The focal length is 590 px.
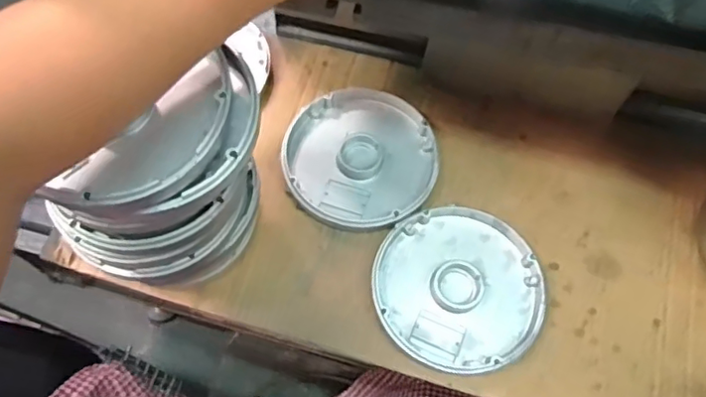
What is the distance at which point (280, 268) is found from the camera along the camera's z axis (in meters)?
0.511

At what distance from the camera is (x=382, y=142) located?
558 millimetres

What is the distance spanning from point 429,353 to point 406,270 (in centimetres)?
7.3

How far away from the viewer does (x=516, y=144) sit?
22.35 inches

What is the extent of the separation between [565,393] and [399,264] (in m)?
0.168

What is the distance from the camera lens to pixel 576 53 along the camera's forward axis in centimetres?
42.9

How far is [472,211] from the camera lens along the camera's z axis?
20.62 inches

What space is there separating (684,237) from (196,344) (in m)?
1.041

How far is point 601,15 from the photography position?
41.5 centimetres

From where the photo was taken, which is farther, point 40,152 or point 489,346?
point 489,346

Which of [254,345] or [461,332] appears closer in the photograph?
[461,332]

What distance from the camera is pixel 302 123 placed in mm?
560

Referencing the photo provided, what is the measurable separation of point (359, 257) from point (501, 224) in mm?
127

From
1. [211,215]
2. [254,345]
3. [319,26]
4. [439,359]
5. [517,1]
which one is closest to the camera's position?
[211,215]

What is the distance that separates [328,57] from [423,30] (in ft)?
0.380

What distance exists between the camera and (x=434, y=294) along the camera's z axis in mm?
502

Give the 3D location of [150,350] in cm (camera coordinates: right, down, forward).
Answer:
(-45.1, 33.9, 125.9)

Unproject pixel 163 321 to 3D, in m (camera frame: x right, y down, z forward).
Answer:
(-0.424, 0.274, 1.269)

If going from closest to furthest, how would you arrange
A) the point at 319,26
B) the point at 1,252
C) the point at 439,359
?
the point at 1,252, the point at 439,359, the point at 319,26

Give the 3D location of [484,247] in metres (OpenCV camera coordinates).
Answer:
(0.114, 0.044, 0.521)

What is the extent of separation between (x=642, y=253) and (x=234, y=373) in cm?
83.1

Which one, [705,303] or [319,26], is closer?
[705,303]

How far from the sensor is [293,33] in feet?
2.004
